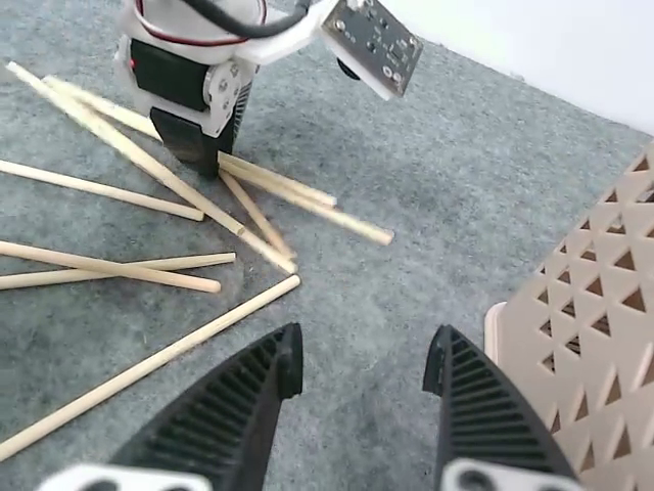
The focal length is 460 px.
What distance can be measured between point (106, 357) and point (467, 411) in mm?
175

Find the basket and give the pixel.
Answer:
(582, 327)

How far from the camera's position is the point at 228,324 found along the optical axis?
0.741ft

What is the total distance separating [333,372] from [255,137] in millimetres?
179

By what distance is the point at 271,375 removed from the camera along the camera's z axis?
11.2 centimetres

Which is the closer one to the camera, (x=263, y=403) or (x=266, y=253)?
(x=263, y=403)

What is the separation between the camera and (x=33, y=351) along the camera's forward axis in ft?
0.69

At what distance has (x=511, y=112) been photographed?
0.39 metres

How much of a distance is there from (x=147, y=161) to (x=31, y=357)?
0.423 ft

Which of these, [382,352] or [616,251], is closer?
[616,251]

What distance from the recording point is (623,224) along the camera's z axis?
0.574 feet

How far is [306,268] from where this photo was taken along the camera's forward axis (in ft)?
0.86

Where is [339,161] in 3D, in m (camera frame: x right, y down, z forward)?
(0.012, -0.058, 0.327)

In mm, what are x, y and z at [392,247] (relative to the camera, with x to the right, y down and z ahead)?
(44, 2, 286)

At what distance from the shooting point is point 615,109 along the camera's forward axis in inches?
17.33

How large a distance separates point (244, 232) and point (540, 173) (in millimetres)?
231

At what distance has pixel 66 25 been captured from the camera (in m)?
0.36
